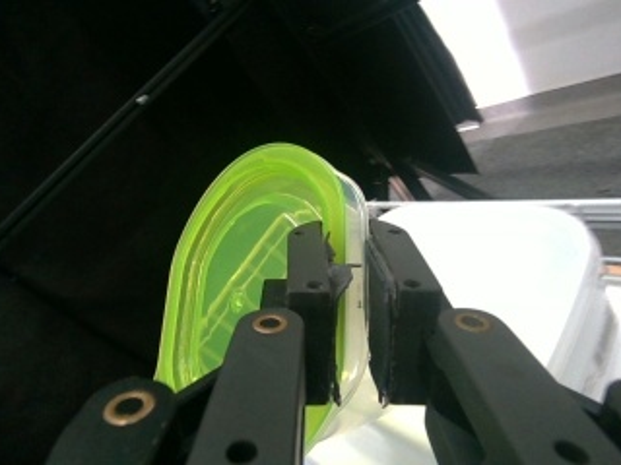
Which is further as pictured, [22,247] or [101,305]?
[101,305]

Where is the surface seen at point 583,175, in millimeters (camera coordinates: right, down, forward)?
(835, -175, 1287)

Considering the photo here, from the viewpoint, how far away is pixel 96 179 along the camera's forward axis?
3.524 ft

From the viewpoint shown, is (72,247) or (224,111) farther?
(224,111)

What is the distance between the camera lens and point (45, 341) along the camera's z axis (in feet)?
3.517

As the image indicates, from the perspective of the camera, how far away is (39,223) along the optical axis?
101.8 centimetres

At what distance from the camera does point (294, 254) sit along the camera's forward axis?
0.093m

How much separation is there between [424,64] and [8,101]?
3.432 feet

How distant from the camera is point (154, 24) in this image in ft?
3.639

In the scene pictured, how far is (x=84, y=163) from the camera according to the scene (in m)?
1.018

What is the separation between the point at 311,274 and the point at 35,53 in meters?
1.191

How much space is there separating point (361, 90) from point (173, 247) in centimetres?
75.4

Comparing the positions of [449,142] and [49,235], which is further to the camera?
[449,142]

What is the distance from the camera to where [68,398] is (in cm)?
110.0

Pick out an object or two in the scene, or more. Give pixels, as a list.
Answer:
- white container (507, 262)
- green bowl (237, 262)

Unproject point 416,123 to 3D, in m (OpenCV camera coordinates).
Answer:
(0.332, -0.344, 1.322)

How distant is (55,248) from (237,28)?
766mm

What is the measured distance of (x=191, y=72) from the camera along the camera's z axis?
1.192 meters
